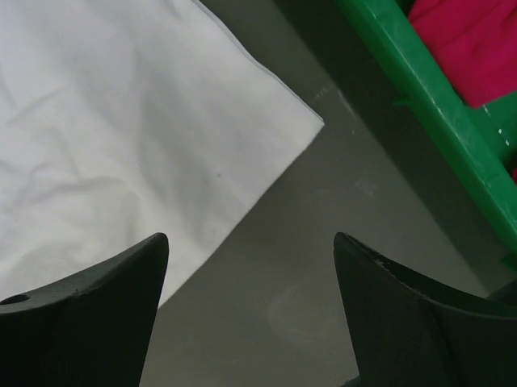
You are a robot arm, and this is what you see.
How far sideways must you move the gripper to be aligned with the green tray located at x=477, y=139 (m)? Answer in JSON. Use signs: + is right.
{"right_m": 0.093}
